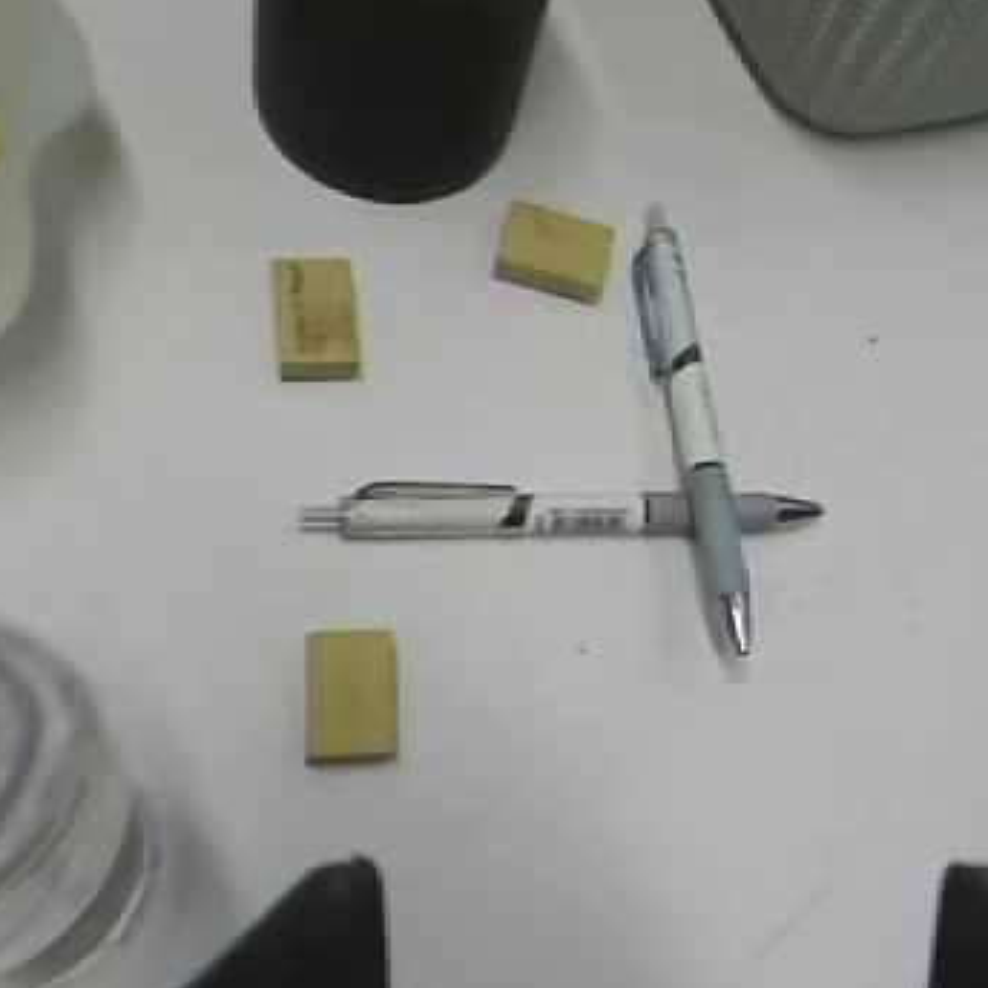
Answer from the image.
Operator: Does the tan eraser at (x=348, y=693) have a width larger than 2 inches?
Robot: No.
Operator: Checking: how far is the black pen holder at (x=409, y=64) from my camera right now in inches? Use a full sentence.
Robot: The estimated depth of the black pen holder at (x=409, y=64) from the camera is 14.2 inches.
Operator: depth of the tan eraser at (x=348, y=693)
I need it in inches. Use a full sentence.
Robot: In this image, the depth of the tan eraser at (x=348, y=693) is roughly 13.8 inches.
Operator: What is the distance between the pale green plate at (x=24, y=124) and the tan eraser at (x=348, y=693), measured point to point in inches? Use a full sentence.
Robot: Taking depth into account, the pale green plate at (x=24, y=124) and the tan eraser at (x=348, y=693) are 6.2 inches apart.
Operator: Along the viewing direction, how far away is the basket at (x=975, y=35) in inches? Use a full sentence.
Robot: The basket at (x=975, y=35) lies at roughly 15.9 inches from the camera.
